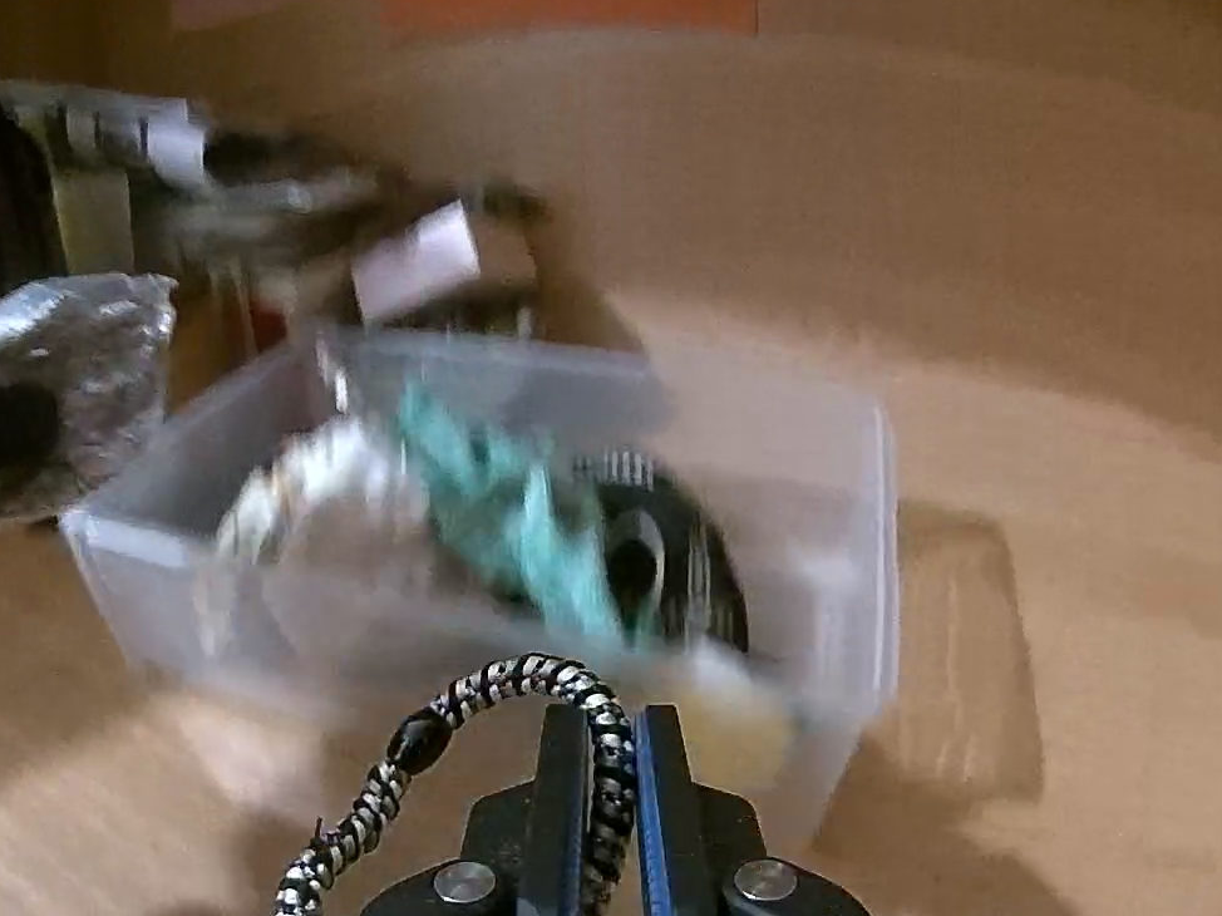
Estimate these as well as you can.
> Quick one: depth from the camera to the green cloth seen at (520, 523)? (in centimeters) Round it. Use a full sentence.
The range from the camera to the green cloth seen at (520, 523) is 21 centimeters.
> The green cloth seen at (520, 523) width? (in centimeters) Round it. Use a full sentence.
Edge to edge, the green cloth seen at (520, 523) spans 4 centimeters.
